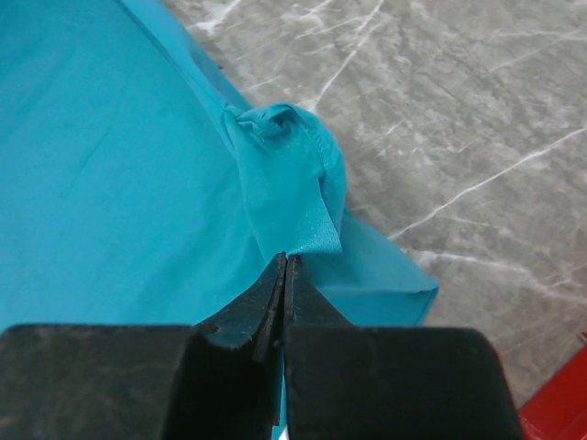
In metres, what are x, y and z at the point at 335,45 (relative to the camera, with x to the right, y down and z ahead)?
(0.029, -0.144, 0.300)

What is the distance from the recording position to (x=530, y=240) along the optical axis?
11.06 inches

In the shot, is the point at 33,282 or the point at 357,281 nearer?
the point at 357,281

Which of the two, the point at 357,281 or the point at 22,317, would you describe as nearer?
the point at 357,281

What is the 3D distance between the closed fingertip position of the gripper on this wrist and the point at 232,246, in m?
0.15

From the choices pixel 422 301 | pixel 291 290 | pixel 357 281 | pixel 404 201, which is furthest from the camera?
pixel 404 201

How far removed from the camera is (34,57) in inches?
12.07

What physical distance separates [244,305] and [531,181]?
28.1 centimetres

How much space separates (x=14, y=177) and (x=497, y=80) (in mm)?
410

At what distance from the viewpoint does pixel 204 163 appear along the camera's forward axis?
0.29 meters

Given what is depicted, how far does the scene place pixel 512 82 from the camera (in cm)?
29.1

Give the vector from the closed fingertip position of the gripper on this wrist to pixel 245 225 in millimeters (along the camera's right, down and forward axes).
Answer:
(-39, -13, 137)

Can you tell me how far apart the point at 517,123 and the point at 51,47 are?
1.297ft

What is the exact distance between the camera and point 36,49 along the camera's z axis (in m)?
0.31

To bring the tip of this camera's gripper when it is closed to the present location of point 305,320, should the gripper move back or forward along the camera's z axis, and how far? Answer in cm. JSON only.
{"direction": "back", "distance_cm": 6.8}

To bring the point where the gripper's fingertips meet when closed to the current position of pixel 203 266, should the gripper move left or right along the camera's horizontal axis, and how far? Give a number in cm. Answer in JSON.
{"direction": "left", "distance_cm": 7.3}

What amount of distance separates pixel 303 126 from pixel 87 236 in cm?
20.8

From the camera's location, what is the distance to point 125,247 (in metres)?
0.29

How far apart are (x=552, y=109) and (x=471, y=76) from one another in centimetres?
6.9

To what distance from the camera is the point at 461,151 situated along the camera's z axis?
288 mm

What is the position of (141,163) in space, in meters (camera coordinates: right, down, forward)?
(-0.131, -0.045, 0.296)

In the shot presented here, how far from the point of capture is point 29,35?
0.31 meters

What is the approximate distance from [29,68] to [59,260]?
0.17 metres

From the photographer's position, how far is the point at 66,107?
0.993 feet

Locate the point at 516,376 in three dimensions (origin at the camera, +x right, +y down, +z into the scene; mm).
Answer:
(166, 121, 274)

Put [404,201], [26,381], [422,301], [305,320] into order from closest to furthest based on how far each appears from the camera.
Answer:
[26,381] < [305,320] < [422,301] < [404,201]
